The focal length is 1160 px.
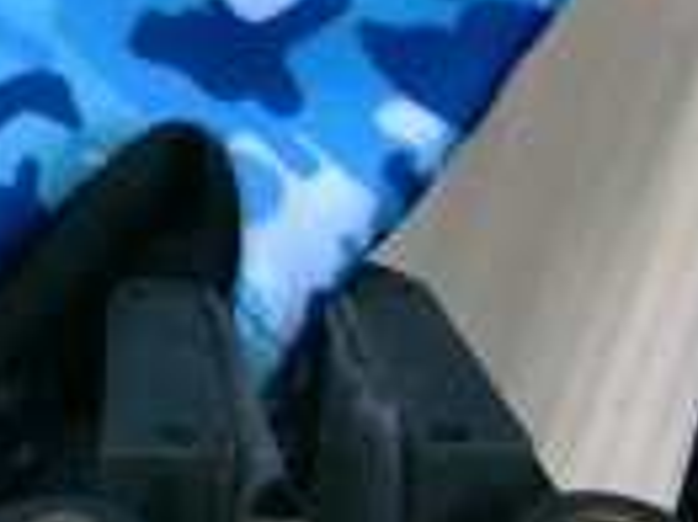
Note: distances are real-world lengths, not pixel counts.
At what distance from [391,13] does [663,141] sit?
3.52 inches

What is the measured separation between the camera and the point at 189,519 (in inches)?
2.73

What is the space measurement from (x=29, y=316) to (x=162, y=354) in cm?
1.2

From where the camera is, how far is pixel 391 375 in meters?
0.080

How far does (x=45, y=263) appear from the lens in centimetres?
8.3

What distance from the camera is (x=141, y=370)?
2.99 inches

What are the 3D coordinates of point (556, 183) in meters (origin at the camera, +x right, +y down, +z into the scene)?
(0.027, -0.010, 0.161)

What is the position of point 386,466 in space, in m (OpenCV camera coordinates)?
(0.002, 0.013, 0.074)

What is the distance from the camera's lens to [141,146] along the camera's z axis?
0.272 feet

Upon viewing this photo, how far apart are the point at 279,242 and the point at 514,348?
0.068 m

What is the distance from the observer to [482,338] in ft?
0.485

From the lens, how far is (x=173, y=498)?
0.069m

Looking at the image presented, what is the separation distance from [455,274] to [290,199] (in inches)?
2.71

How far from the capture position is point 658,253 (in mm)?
158

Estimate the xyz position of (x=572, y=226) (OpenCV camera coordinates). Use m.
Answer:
(0.029, -0.004, 0.158)

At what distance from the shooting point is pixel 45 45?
0.277ft
